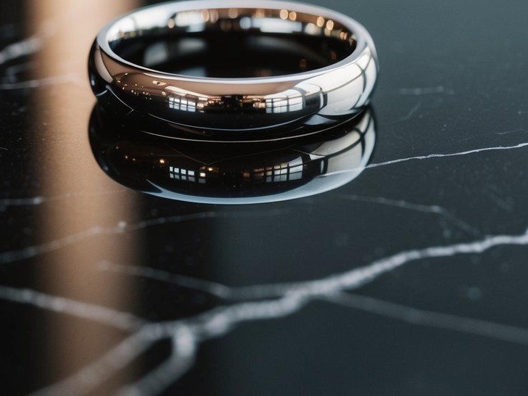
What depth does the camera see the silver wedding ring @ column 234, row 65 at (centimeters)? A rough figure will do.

12 centimeters.

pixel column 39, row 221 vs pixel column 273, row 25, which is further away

Pixel column 273, row 25.

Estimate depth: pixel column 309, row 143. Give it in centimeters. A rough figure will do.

11 centimeters.

